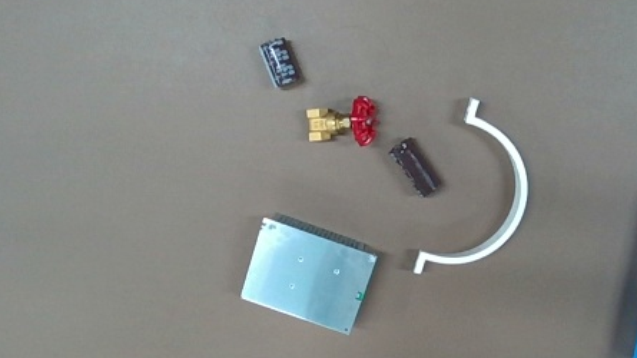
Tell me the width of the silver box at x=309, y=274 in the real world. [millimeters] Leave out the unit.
129
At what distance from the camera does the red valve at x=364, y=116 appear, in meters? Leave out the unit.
0.569
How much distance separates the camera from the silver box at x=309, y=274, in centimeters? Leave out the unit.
61.1
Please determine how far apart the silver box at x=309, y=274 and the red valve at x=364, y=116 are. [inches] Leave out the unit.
7.1
